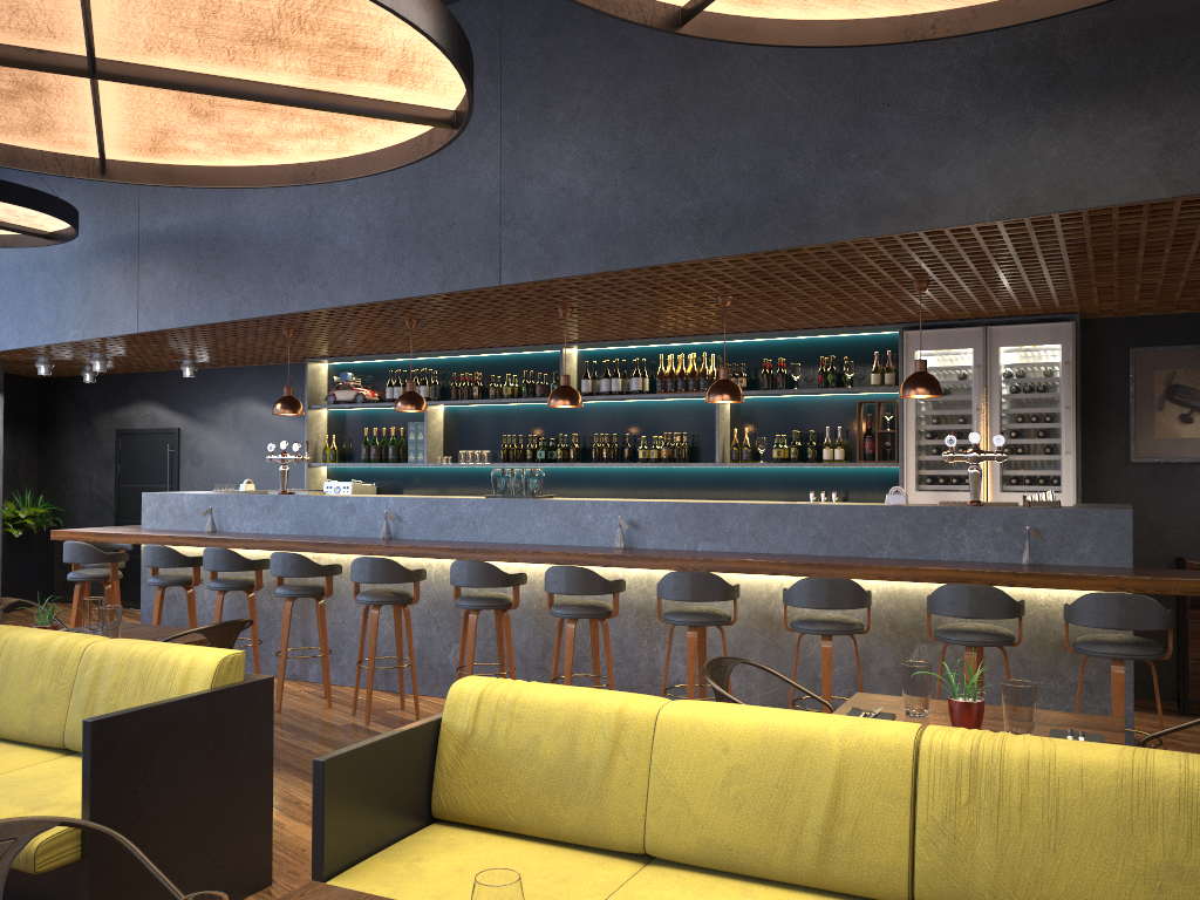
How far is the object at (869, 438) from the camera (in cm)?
800.5
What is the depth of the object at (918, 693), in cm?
354.9
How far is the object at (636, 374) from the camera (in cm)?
885.6
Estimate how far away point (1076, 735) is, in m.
3.20
